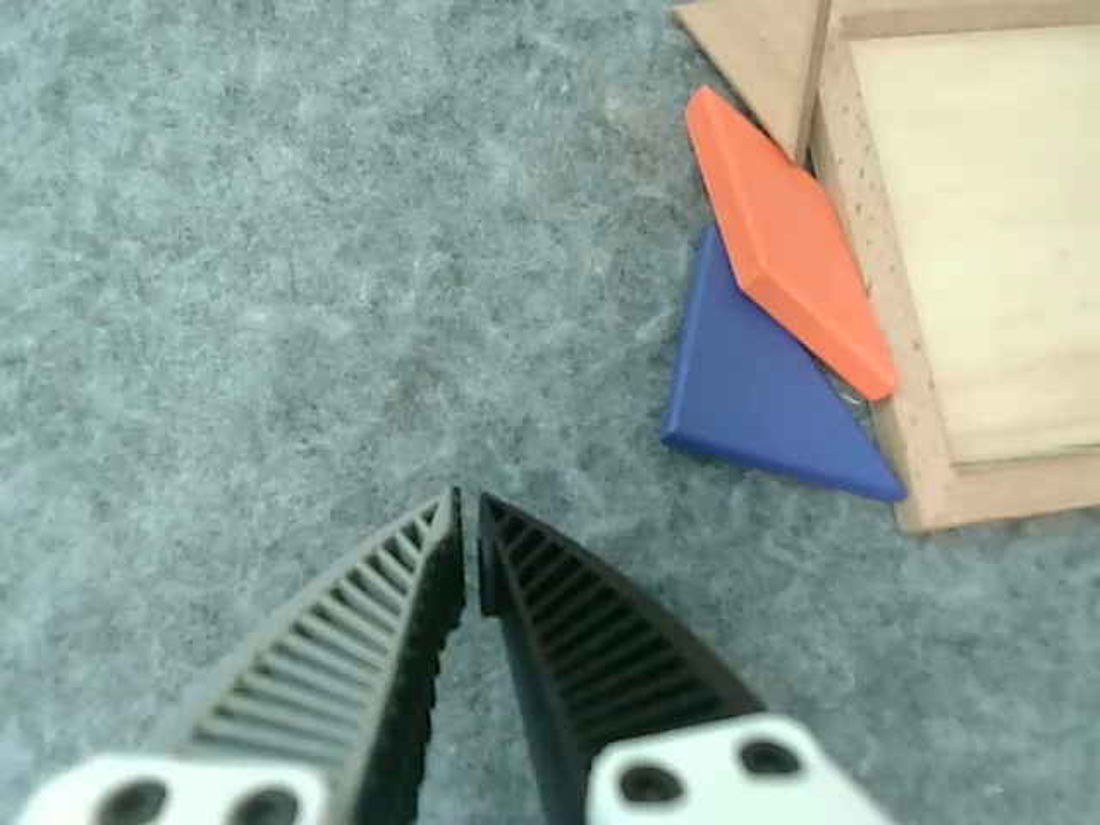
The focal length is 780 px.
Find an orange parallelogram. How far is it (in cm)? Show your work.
Location: (796, 267)
Edges: (726, 101), (839, 374)
Apparent span = √((839 - 726)² + (374 - 101)²) = 295 px
Actual span ≈ 5.8 cm
Distance = focal length × actual span / apparent span = 780 × 5.8 / 295 = 15.3 cm
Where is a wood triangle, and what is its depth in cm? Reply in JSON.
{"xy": [765, 43], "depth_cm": 16.1}
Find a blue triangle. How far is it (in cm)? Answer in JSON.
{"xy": [753, 403], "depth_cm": 14.2}
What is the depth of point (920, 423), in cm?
14.8
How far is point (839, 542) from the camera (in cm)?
14.7
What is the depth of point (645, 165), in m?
0.155
